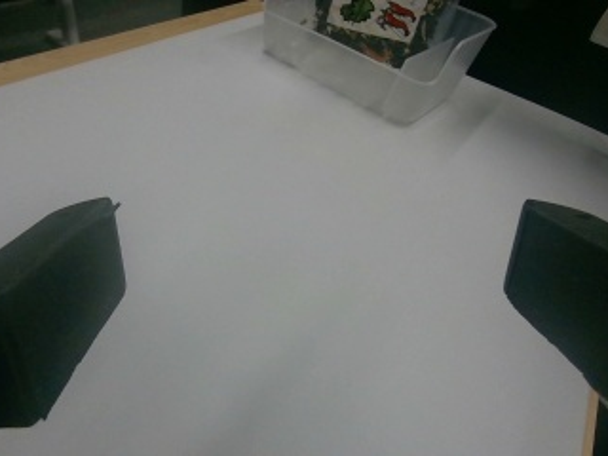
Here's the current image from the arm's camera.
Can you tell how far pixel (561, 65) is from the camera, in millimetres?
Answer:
536 mm from the camera.
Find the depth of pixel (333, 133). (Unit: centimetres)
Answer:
That's 41.2 cm.
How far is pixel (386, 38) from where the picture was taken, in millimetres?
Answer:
The camera is 452 mm from pixel (386, 38).
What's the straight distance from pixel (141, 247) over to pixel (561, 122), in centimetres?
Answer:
Around 53.3 cm.
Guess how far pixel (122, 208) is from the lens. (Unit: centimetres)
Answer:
Its depth is about 28.7 cm.
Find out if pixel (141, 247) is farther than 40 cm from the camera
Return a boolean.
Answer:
False
